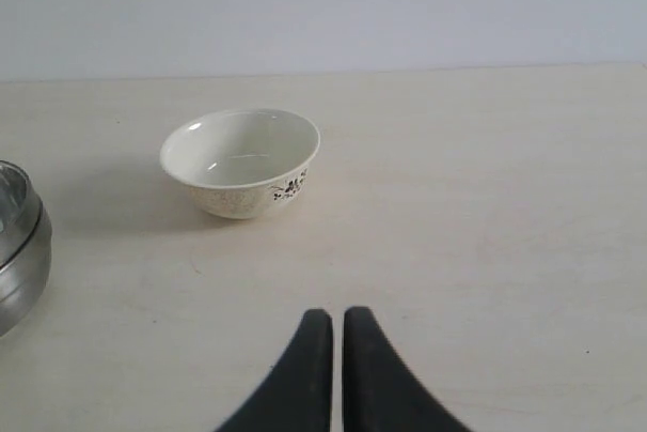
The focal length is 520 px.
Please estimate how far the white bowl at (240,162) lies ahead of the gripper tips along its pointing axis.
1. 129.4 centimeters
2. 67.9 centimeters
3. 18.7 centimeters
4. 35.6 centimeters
4
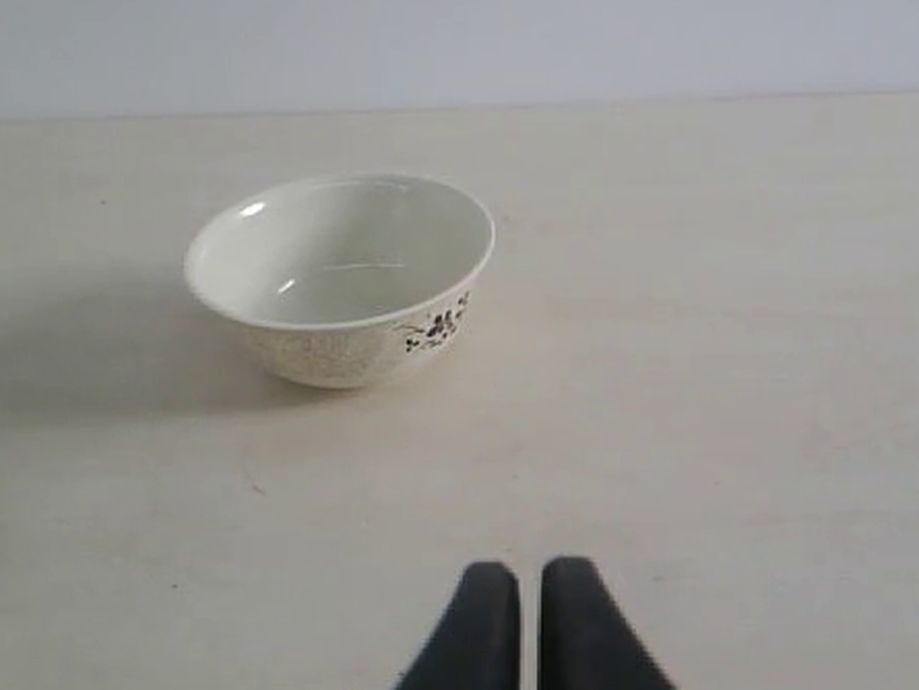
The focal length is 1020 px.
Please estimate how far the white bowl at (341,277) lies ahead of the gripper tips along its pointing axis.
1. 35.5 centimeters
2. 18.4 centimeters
1
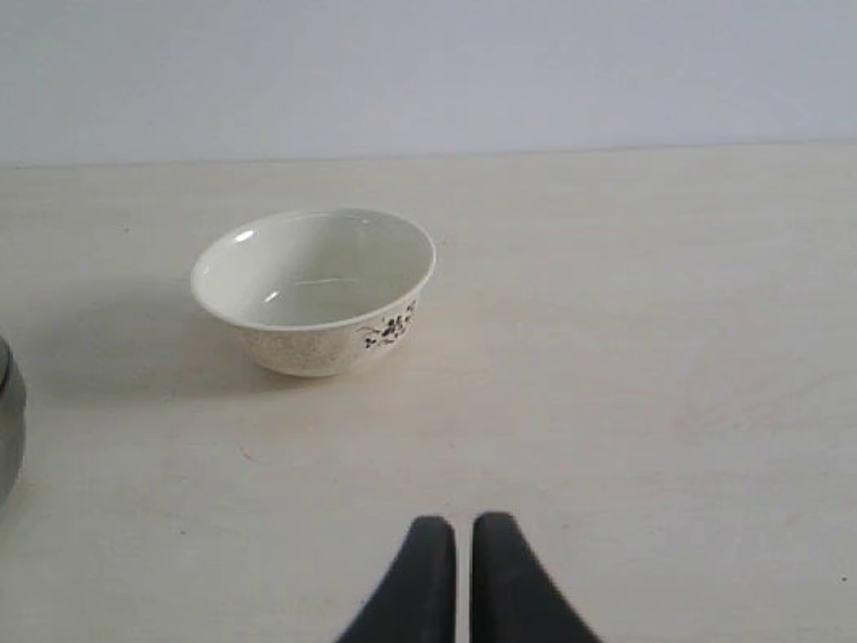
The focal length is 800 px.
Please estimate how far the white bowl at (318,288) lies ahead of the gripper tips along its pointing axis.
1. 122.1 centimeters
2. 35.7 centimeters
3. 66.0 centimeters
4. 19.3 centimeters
2
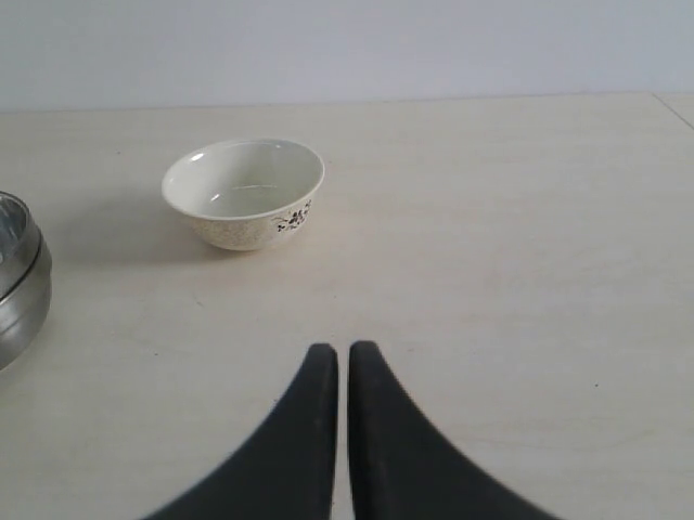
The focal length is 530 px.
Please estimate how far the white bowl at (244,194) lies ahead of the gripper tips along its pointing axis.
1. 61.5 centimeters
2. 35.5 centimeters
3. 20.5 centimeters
2
